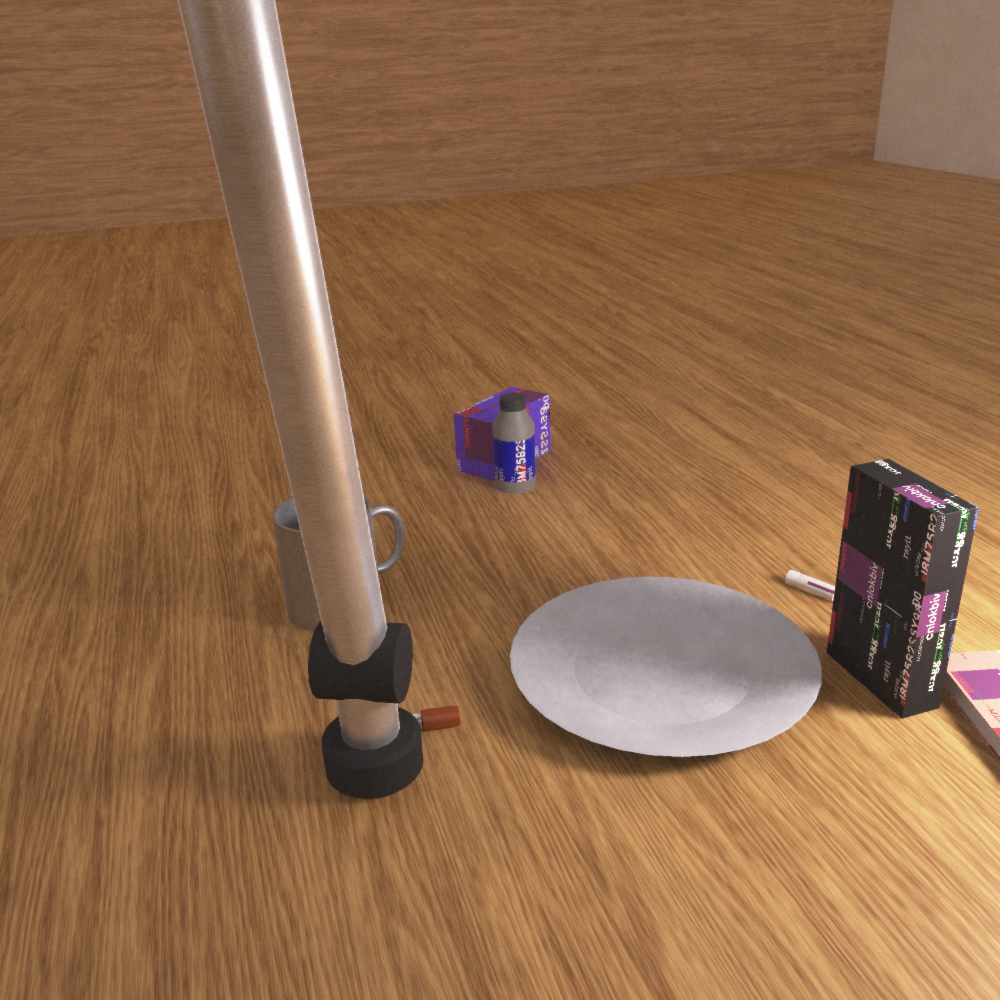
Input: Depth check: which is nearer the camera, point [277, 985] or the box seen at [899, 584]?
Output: point [277, 985]
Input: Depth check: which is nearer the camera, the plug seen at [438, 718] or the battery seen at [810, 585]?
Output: plug
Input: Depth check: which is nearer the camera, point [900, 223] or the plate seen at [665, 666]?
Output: plate seen at [665, 666]
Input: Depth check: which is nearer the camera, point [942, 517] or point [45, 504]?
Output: point [942, 517]
